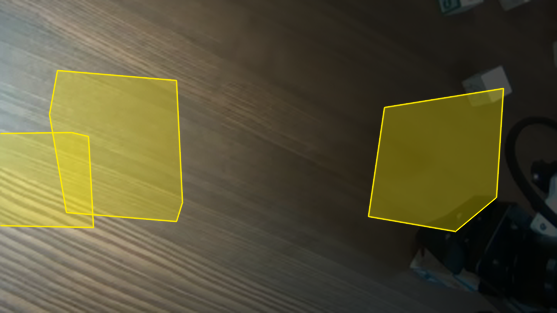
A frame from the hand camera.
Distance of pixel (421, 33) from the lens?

21.5 inches

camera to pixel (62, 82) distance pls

15.8 inches

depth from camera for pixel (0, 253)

14.6 inches

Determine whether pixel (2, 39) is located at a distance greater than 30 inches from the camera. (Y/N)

N

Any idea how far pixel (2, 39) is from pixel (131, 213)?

7.0 inches

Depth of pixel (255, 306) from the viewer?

17.7 inches

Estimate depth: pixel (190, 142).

17.3 inches

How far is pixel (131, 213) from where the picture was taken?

16.3 inches

